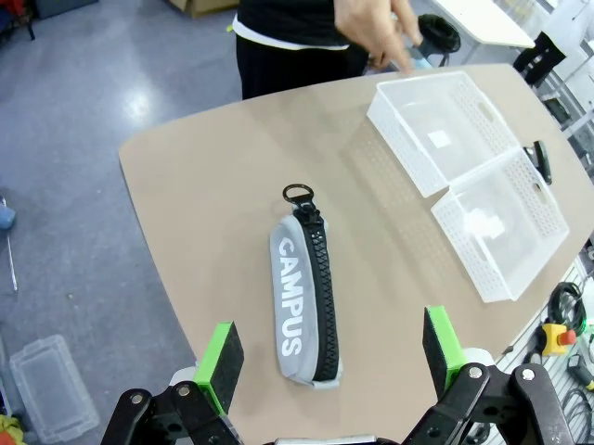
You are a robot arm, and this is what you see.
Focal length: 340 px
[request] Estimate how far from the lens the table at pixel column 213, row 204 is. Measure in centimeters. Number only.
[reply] 47
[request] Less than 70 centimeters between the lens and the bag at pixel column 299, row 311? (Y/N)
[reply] Y
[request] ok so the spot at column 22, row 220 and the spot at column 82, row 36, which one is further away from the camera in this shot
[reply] spot at column 82, row 36
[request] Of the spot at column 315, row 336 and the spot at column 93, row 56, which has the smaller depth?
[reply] spot at column 315, row 336
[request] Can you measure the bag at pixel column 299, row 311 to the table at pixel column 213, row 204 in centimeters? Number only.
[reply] 19
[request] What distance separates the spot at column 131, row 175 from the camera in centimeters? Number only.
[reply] 45
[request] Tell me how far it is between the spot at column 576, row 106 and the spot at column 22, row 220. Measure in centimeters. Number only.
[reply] 421
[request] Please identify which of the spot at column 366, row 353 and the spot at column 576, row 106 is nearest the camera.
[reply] spot at column 366, row 353
